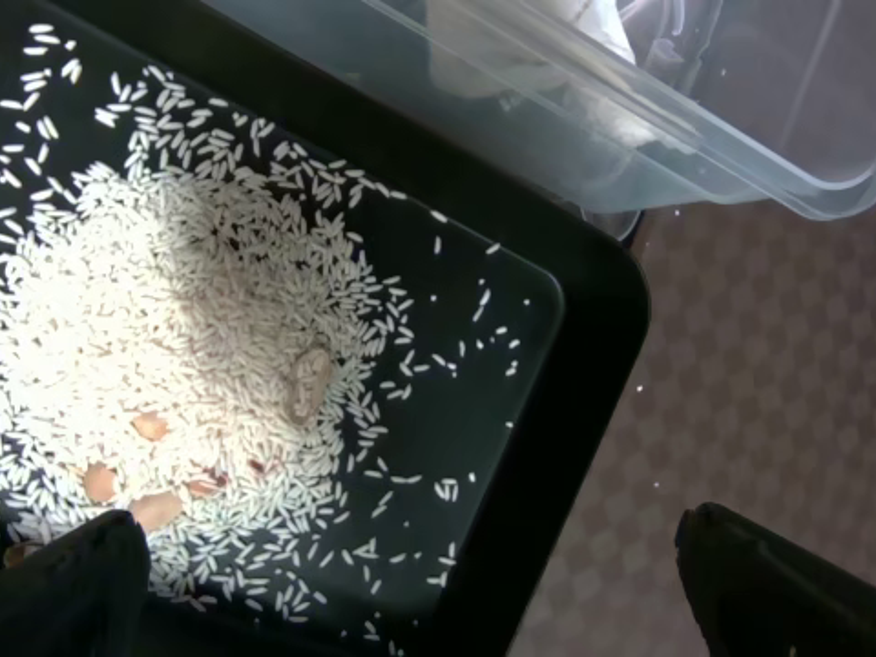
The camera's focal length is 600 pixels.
Laterally, the black tray at (x=287, y=93) lies away from the gripper tips by 38 millimeters left.
The along-axis distance from the fingertips to the black tray at (x=287, y=93) works out to 133 millimeters.
In my own camera frame, to point at the black tray at (x=287, y=93) I have to go up.
